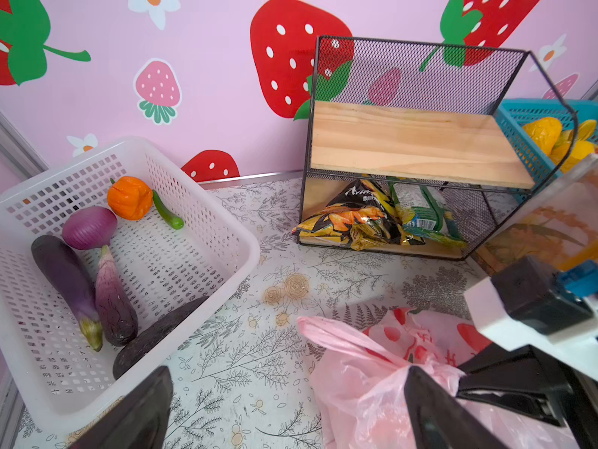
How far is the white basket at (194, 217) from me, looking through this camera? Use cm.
The camera is 40.9 centimeters from the white basket at (194, 217).
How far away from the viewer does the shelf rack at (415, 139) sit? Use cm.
Depth: 37.2 centimeters.
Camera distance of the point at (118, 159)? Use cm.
About 43.4 centimeters.
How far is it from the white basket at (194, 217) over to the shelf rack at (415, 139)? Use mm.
Estimated: 358 millimeters.
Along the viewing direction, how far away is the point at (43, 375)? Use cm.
Its depth is about 23.4 centimeters.
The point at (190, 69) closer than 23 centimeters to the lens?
No
